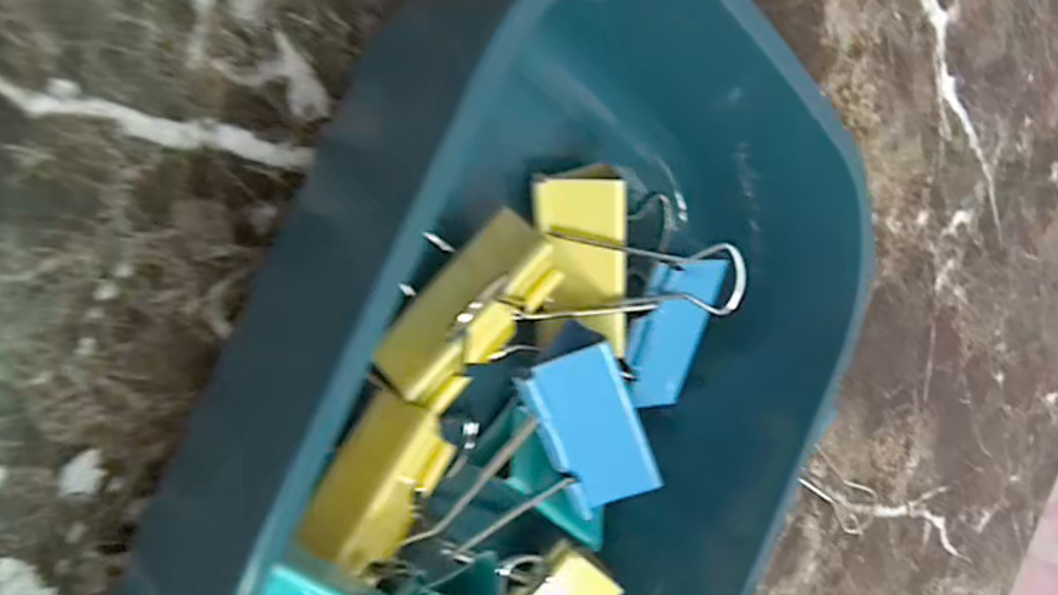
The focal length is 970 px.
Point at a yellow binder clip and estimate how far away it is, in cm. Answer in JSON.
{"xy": [502, 275], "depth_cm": 24.5}
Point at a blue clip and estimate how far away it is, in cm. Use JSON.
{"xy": [578, 401], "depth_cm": 27.1}
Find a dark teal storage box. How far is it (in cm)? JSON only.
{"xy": [598, 59], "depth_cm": 25.8}
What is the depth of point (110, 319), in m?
0.205
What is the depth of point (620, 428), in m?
0.278
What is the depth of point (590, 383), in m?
0.271
